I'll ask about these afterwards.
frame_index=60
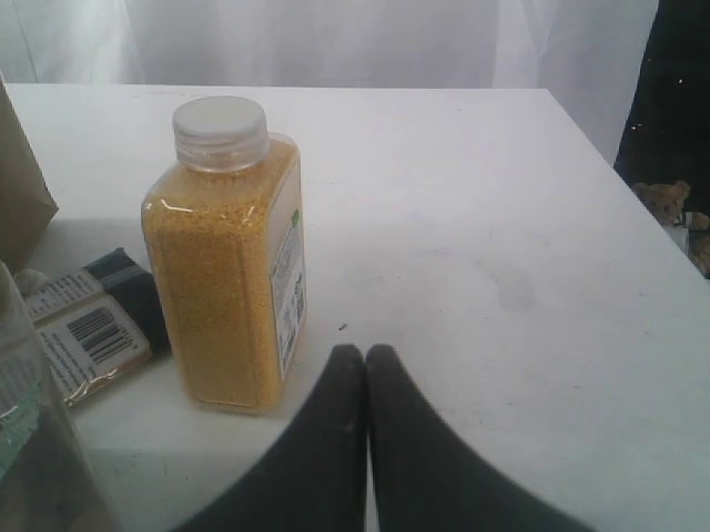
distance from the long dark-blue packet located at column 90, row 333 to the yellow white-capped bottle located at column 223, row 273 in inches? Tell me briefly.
Somewhere around 5.1 inches.
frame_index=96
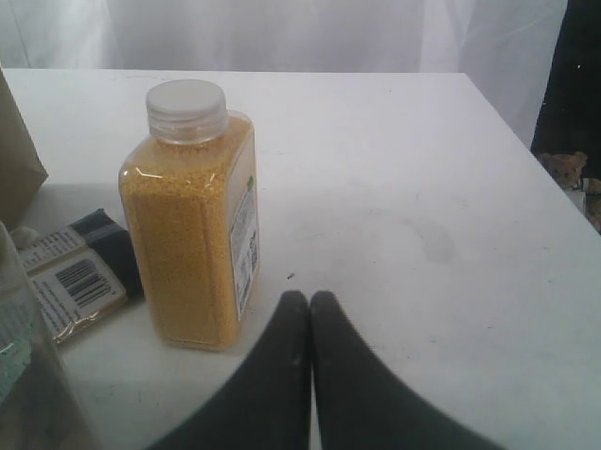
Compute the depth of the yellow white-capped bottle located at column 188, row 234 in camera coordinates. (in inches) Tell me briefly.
I'd estimate 9.7 inches.
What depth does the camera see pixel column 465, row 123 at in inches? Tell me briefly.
22.4 inches.
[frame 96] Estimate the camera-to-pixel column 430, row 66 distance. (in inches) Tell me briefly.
29.4 inches or so.
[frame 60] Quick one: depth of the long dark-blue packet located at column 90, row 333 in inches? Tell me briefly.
Close to 12.7 inches.
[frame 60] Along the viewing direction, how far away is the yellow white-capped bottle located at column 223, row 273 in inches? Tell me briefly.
Estimated at 9.6 inches.
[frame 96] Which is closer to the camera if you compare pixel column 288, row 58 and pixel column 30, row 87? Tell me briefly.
That would be pixel column 30, row 87.
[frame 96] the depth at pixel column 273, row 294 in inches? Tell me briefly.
That's 13.7 inches.
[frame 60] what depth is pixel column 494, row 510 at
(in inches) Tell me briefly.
Depth: 2.4 inches.
